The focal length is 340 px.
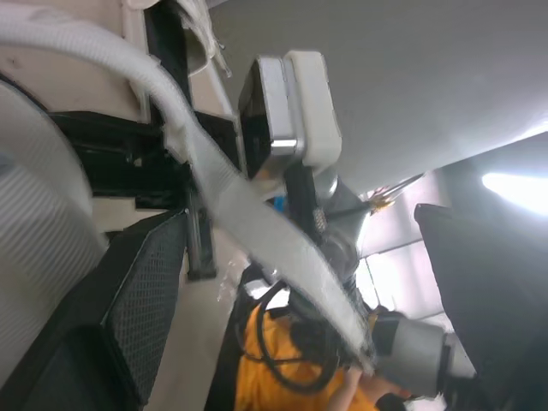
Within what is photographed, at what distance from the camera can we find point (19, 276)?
6.9 cm

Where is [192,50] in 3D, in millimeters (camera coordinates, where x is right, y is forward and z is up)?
(-101, 409, 187)

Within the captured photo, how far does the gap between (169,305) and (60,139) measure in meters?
0.057

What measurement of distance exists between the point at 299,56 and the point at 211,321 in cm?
25.6

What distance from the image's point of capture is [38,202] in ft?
0.240

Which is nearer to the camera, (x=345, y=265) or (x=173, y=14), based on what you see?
(x=345, y=265)

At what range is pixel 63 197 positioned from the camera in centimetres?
8.0

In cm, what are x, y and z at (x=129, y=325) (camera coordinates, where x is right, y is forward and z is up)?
(-2.7, 6.1, -2.2)

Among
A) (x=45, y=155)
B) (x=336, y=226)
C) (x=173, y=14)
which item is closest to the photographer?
(x=45, y=155)

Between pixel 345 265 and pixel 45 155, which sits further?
pixel 345 265

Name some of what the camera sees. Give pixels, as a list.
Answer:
- loose white strap (258, 223)

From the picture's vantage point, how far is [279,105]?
12.1 cm

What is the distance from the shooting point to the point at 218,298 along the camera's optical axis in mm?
344

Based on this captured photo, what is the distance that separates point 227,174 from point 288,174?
0.094ft

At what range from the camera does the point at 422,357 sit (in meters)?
0.287

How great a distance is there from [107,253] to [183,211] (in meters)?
0.031

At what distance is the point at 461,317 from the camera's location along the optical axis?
8.1cm

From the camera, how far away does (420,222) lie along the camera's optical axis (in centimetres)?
9.7
